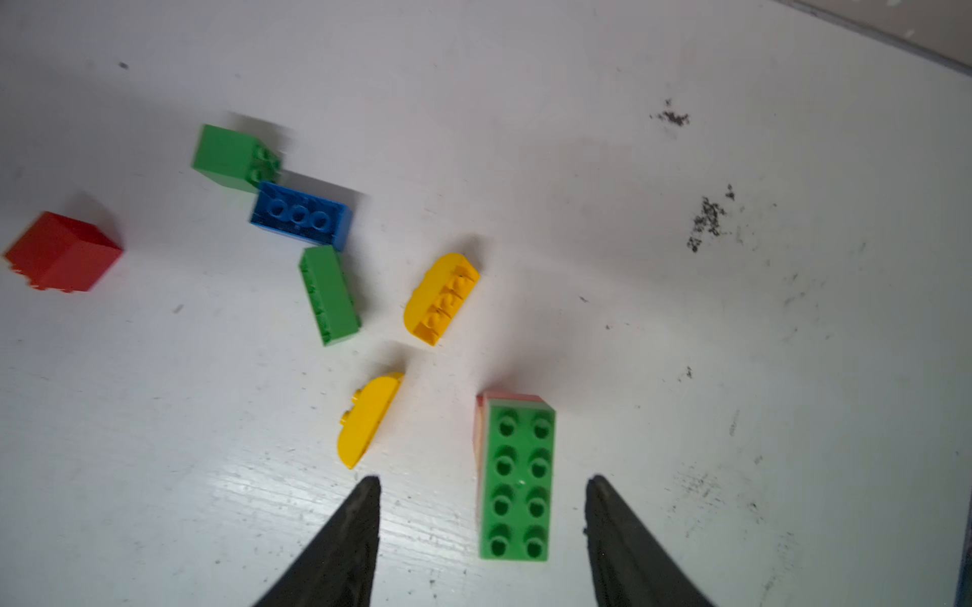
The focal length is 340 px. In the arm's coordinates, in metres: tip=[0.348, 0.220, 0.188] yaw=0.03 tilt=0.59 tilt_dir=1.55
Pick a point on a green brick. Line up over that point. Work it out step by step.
Green brick: at (234, 159)
Going straight down, the gripper lands at: (480, 435)
Error right in the image: about -0.175 m
Error up in the image: about 0.161 m
Image right, in the arm's axes = (cos(yaw), sin(yaw)) = (cos(0.03), sin(0.03)) = (1.000, 0.030)
Image up, in the arm's axes = (-sin(yaw), cos(yaw)) = (-0.030, 1.000)
Move = error right * image right + error up * image up = -0.175 * (1.000, 0.030) + 0.161 * (-0.030, 1.000) = (-0.180, 0.156) m
New position = tip + move = (0.348, 0.220) + (-0.180, 0.156) = (0.168, 0.376) m
Distance to move = sqrt((-0.180)^2 + 0.156^2) = 0.238 m
Lined up to begin with (within 0.02 m)? 0.238 >= 0.02, so no
